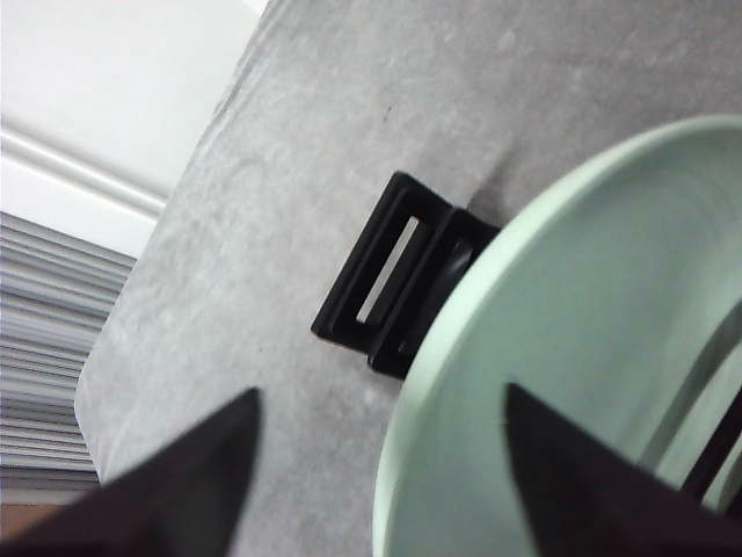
**If we only count the gripper's forward direction, how far is the pale green plate @ <580, 349> from the fingertips?
[A] 4.6 cm
[B] 8.1 cm
[C] 25.2 cm
[D] 14.3 cm**
A

**Where does the pale green plate @ <580, 349> sit laterally compared with the fingertips?
[A] 6.4 cm right
[B] 6.4 cm left**
A

